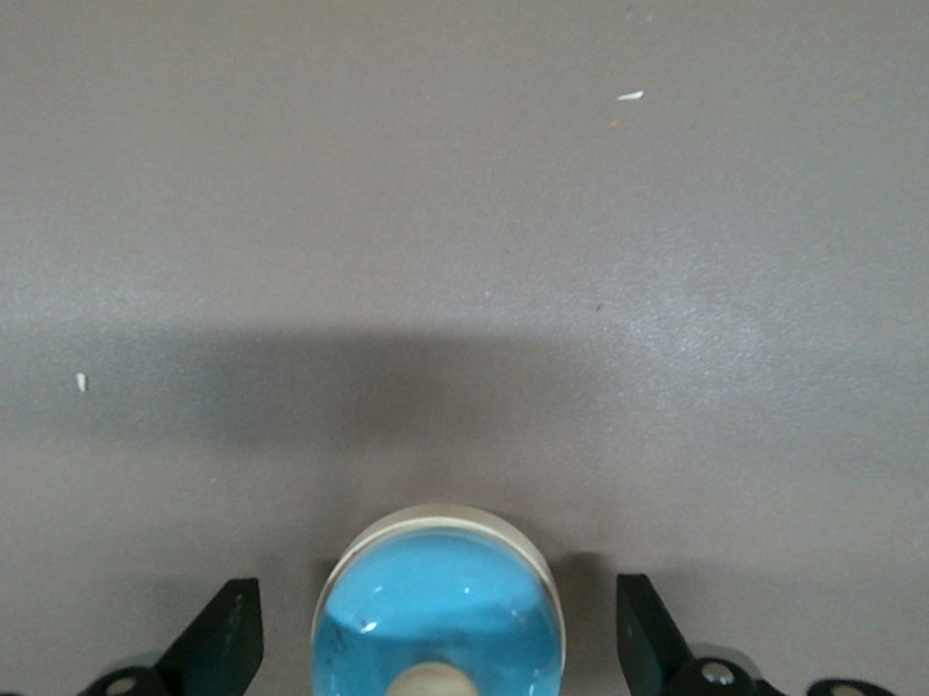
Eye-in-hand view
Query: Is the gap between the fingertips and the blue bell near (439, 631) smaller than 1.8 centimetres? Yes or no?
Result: No
